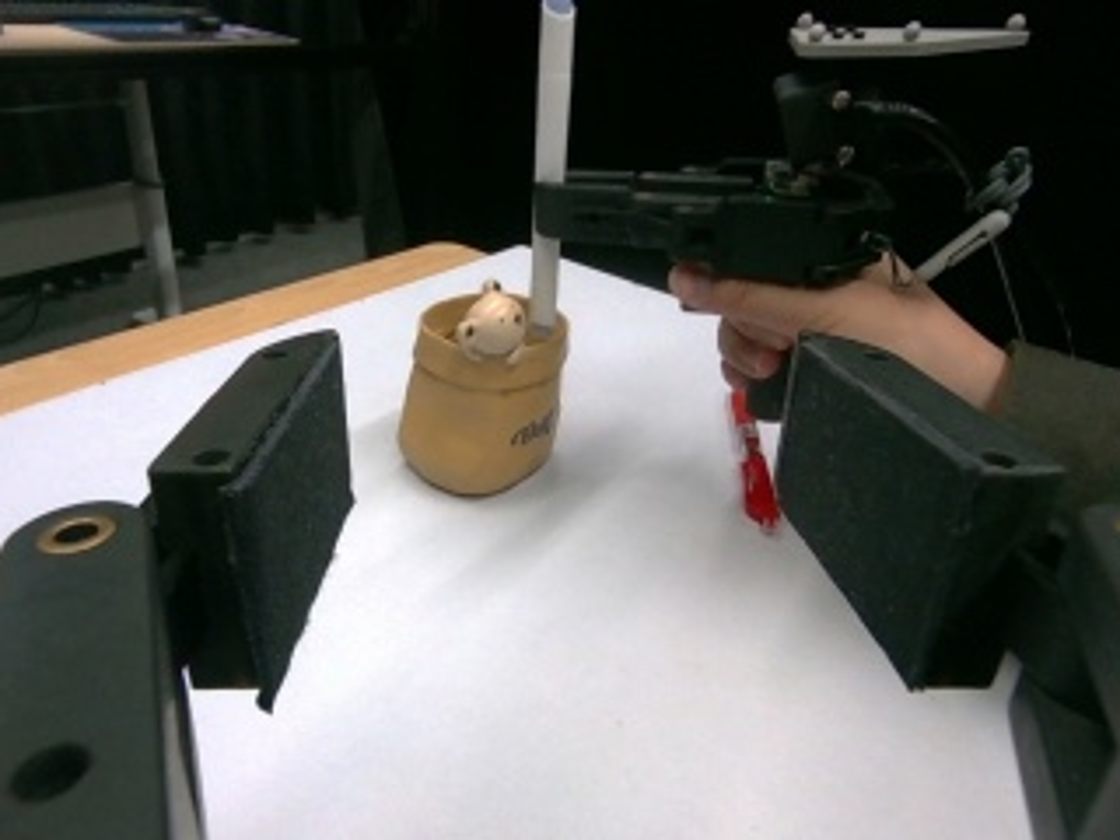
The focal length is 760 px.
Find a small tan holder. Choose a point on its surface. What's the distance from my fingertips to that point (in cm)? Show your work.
Where the fingertips would meet: at (577, 434), depth ≈ 11.2 cm
Small tan holder: at (477, 428), depth ≈ 35.7 cm
Ahead = object depth - fingertip depth = 35.7 - 11.2 = 24.5 cm
Right of the fingertips ≈ -2.5 cm
Down from the fingertips ≈ 0.2 cm
Distance = √(ahead² + right² + down²) = √(24.5² + (-2.5)² + 0.2²) = 24.6 cm
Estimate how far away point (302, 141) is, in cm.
256.4
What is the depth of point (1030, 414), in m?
0.285
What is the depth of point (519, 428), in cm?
36.5
